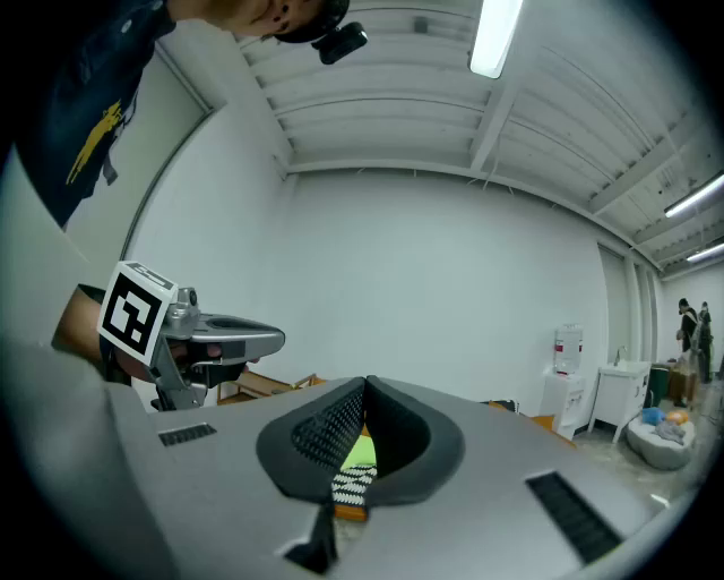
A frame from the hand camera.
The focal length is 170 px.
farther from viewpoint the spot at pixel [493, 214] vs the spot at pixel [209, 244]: The spot at pixel [493, 214]
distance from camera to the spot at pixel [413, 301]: 1.4m
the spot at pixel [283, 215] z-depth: 1.8m
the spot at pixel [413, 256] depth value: 1.5m
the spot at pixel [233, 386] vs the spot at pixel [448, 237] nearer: The spot at pixel [233, 386]
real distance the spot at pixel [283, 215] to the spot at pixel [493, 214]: 2.4m
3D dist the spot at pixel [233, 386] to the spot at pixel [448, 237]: 2.3m
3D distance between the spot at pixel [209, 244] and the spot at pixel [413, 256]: 1.7m
